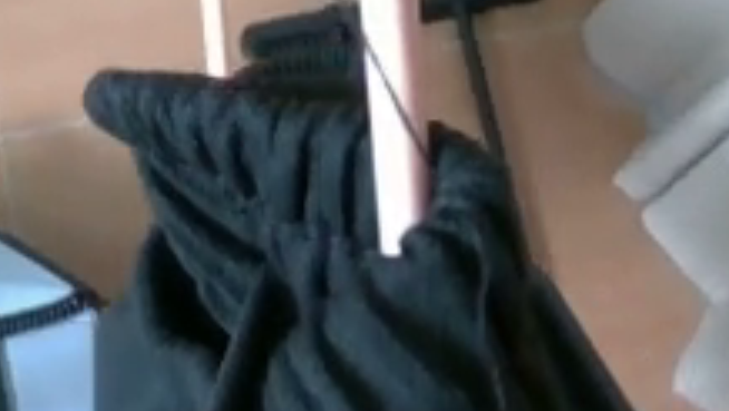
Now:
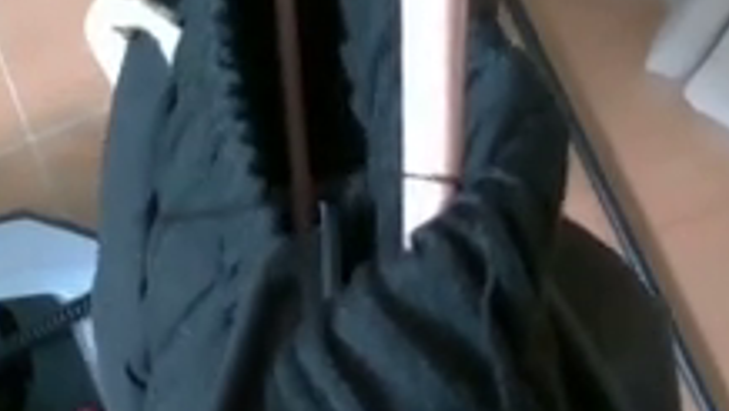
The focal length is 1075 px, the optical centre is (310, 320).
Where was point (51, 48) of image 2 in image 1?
[34, 58]
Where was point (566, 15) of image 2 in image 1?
[536, 119]
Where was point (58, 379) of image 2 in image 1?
out of view
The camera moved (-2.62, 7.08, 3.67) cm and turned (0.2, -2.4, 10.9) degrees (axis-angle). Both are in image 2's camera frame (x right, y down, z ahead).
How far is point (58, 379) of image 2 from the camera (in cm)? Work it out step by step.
In image 1: out of view, so can't triangulate
Depth ≈ 101.7 cm
